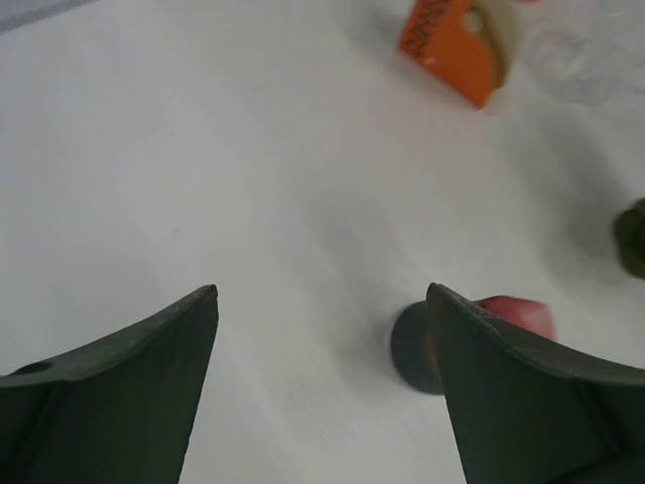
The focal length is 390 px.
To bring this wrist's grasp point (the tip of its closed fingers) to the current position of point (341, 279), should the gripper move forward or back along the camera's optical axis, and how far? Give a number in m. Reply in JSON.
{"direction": "forward", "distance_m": 0.241}

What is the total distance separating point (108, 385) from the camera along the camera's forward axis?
74mm

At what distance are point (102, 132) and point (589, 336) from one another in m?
0.548

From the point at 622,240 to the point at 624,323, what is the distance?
0.323 feet

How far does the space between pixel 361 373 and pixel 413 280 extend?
106 millimetres

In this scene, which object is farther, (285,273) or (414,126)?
(414,126)

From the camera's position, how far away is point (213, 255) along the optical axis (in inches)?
14.83

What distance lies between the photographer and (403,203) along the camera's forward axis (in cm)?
42.1

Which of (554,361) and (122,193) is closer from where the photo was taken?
(554,361)

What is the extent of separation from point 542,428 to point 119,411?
0.081 meters

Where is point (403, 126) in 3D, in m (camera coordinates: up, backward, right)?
(0.134, -0.445, 0.088)

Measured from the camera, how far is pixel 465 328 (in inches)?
4.24

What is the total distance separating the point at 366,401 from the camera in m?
0.366

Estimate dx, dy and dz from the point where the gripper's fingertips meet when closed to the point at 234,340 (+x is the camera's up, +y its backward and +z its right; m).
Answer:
(-0.070, -0.212, -0.082)

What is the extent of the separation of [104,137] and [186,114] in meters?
0.083

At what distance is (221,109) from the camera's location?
0.415 m

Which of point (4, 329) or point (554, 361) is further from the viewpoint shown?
point (4, 329)

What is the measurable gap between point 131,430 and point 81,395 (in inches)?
0.84

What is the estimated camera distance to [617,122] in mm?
494

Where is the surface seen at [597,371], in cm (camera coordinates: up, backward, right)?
(-2.2, -6.7, 4.7)

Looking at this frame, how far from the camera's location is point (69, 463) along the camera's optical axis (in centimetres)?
6.6

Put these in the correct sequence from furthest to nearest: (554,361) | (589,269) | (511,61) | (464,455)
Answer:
(589,269)
(511,61)
(464,455)
(554,361)

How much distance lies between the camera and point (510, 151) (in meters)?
0.459

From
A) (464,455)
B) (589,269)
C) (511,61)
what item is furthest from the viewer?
(589,269)

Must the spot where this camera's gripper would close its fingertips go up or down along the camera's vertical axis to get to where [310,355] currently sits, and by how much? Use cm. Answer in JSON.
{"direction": "down", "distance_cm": 8.5}

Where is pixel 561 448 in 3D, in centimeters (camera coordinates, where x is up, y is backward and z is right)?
(-3.4, -6.6, 4.0)

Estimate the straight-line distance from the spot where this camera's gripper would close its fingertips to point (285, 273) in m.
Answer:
0.237
